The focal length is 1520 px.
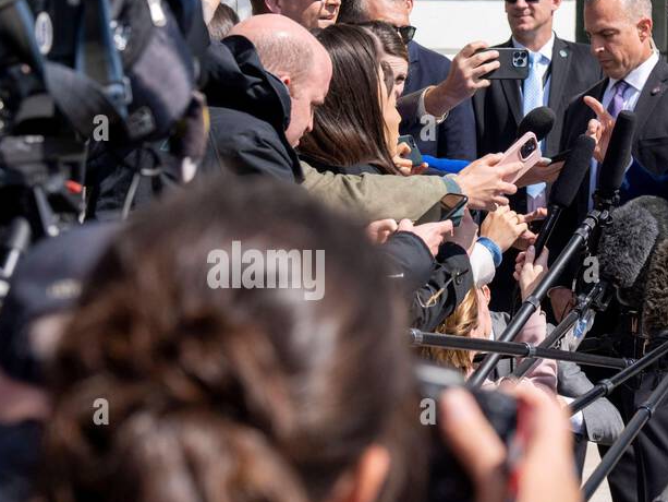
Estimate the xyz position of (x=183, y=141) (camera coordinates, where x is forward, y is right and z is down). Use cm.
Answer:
(254, -25, -18)

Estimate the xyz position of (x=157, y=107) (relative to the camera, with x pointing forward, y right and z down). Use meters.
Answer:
(2.32, -0.27, -0.22)

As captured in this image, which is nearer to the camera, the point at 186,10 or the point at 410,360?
the point at 410,360

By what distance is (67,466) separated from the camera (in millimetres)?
1204

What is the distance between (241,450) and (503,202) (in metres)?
3.04

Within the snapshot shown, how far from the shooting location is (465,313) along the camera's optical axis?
4244 mm

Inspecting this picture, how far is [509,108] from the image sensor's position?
6.65 metres

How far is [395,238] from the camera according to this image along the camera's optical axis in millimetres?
3552

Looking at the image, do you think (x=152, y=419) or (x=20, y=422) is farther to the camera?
(x=20, y=422)

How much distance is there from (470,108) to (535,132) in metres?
2.27

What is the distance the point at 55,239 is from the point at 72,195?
1.95 ft

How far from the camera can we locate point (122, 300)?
1.20m

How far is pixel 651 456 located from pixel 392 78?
203cm

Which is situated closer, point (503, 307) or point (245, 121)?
point (245, 121)

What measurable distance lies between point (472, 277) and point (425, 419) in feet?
8.40

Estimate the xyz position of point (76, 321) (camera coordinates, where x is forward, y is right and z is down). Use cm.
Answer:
(123, -21, 6)

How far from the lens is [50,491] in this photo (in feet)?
4.00

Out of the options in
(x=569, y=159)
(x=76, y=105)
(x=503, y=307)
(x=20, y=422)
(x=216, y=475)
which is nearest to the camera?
(x=216, y=475)

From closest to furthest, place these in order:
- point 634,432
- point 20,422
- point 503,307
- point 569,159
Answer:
point 20,422 → point 634,432 → point 569,159 → point 503,307

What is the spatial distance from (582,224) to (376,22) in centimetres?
155

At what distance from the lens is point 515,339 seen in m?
4.35

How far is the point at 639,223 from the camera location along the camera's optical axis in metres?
4.00

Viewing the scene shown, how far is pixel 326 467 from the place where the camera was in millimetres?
1200
